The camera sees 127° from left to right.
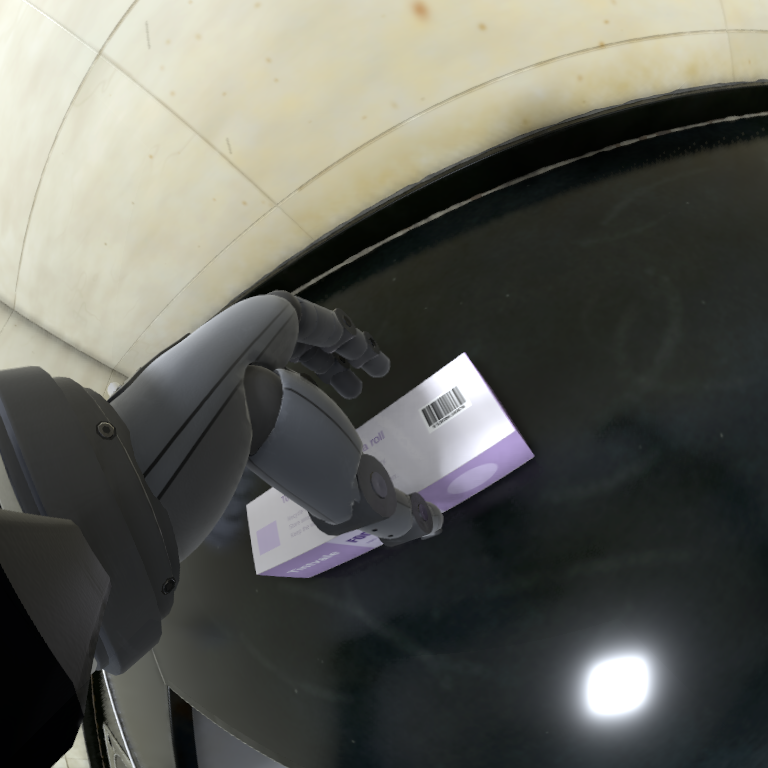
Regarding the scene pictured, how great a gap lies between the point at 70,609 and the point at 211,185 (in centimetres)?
43.7

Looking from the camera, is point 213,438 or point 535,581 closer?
point 213,438

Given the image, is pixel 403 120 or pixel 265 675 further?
pixel 403 120

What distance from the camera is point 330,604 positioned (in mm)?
229

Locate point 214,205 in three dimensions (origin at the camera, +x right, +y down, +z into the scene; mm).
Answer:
(-207, -217, 349)

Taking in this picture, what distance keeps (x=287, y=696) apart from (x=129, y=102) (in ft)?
1.964

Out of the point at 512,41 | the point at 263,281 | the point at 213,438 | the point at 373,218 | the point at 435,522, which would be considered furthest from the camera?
the point at 263,281

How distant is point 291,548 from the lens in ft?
0.674

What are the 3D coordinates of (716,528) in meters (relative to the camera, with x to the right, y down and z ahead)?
(0.181, 0.079, 0.114)

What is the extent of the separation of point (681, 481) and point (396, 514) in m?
0.164

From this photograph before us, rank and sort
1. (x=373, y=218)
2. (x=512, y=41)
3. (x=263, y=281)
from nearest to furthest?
(x=512, y=41)
(x=373, y=218)
(x=263, y=281)

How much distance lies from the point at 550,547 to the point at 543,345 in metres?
0.136

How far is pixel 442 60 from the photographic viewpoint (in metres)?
0.218

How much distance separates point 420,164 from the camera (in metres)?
0.322

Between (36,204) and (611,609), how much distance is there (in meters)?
0.749

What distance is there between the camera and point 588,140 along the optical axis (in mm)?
260

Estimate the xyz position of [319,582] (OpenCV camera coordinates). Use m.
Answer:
(-0.052, 0.159, 0.244)

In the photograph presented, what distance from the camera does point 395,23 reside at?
18.7 centimetres

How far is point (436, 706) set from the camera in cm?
15.2

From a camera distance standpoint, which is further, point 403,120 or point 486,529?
point 403,120

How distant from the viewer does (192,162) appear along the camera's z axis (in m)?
0.294

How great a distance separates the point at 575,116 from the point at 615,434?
0.326m

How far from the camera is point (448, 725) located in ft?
0.460
